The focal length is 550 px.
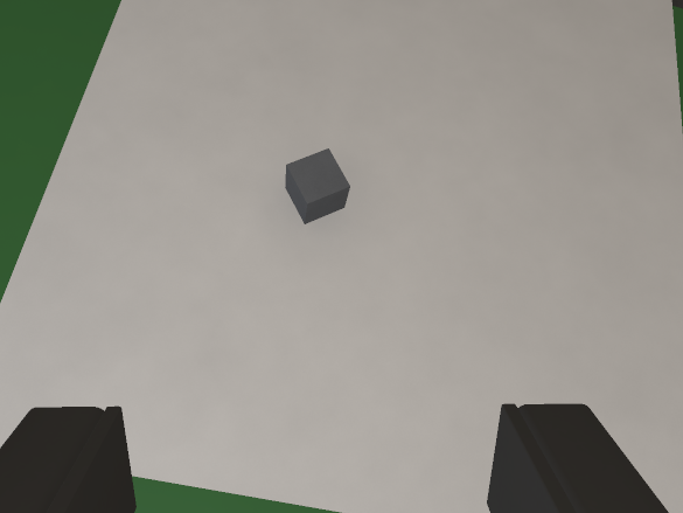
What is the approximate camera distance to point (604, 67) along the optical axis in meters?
0.446

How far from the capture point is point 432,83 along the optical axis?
421 millimetres

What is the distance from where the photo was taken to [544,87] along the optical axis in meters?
0.432

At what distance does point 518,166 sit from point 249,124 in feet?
0.640

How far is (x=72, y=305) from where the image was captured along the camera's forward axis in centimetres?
32.9

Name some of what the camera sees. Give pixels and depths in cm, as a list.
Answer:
- block (316, 186): 34.4 cm

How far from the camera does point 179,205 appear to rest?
36.1 cm

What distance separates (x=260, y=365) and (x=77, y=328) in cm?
11.0

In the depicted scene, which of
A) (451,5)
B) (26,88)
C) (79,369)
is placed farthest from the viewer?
(451,5)

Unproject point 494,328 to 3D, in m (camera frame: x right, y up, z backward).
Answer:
(0.098, -0.046, -0.355)

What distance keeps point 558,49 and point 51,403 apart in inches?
17.33

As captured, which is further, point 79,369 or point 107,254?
point 107,254

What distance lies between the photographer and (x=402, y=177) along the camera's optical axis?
1.274ft

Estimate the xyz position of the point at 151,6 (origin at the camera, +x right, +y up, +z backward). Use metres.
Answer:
(-0.143, 0.188, -0.417)

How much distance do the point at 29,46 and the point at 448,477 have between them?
1.321 ft

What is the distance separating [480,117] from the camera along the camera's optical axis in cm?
41.5

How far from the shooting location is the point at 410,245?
0.370 meters
